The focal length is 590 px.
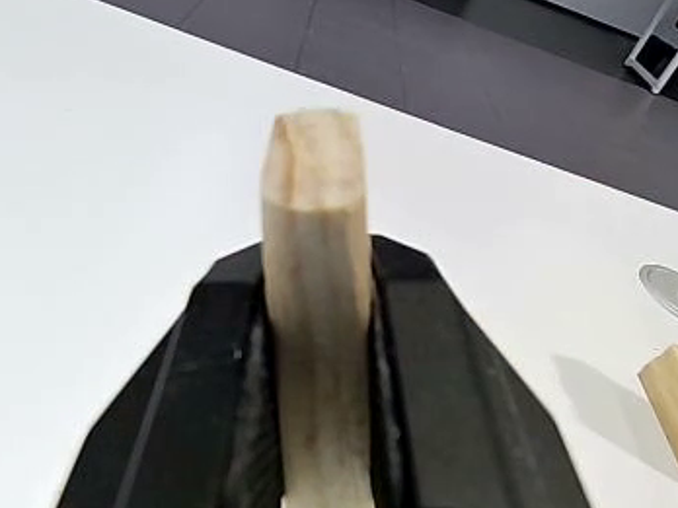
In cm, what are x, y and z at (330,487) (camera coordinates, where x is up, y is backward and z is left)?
(-3.2, -8.3, 0.1)

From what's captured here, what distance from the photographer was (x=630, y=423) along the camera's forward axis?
0.921ft

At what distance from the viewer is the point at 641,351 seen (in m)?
0.337

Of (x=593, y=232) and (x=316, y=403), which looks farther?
(x=593, y=232)

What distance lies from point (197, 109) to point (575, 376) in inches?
10.87

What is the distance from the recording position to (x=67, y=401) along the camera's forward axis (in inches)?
7.84

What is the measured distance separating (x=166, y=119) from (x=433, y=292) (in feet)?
1.059

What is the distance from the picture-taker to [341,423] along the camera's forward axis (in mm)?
78

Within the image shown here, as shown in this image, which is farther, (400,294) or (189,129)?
(189,129)

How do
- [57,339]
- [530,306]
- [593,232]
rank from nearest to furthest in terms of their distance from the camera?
[57,339]
[530,306]
[593,232]

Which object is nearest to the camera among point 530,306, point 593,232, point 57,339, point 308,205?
point 308,205

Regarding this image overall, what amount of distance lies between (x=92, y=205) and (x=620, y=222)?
1.307 feet

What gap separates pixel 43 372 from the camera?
20.5cm

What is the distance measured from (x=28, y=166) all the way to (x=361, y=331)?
264mm

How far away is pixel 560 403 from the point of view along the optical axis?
276 millimetres

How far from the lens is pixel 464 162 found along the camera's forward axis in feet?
1.520

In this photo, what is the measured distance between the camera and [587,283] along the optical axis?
0.383 m

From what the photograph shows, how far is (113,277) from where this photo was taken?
24.8 centimetres

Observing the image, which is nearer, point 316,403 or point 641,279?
point 316,403

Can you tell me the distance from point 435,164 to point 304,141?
37.9 centimetres

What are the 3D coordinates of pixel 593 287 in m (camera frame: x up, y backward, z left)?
(-0.021, -0.380, -0.166)

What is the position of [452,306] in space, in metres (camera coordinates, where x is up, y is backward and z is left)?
(-0.006, -0.072, -0.014)
